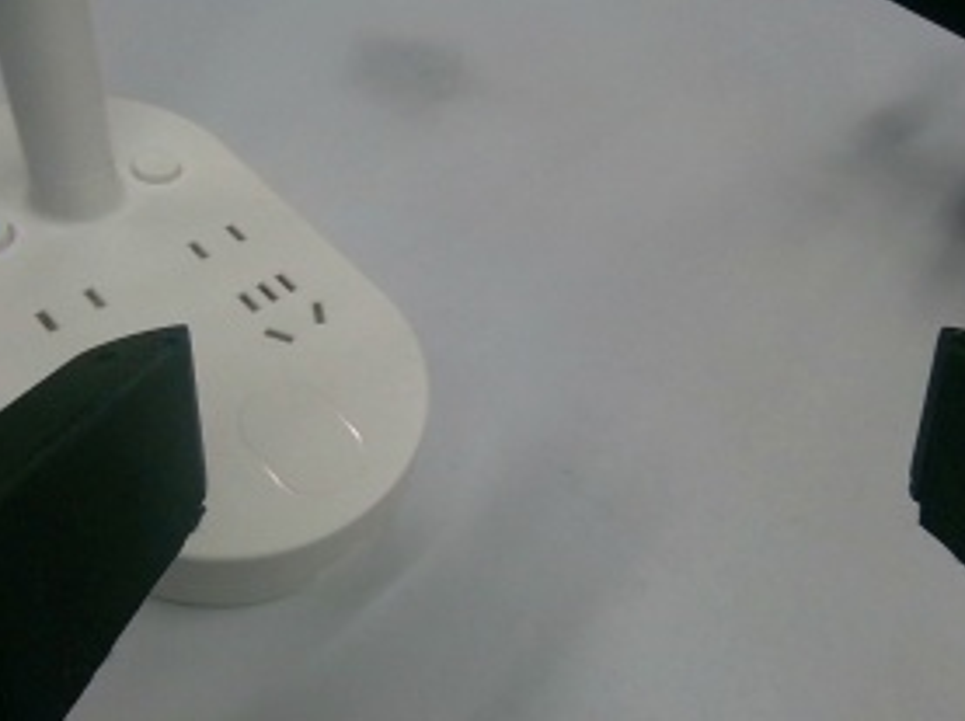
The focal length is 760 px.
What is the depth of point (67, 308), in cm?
19.8
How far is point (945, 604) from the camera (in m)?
0.24
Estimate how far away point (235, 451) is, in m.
0.18
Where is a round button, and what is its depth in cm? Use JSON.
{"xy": [304, 440], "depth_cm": 19.1}
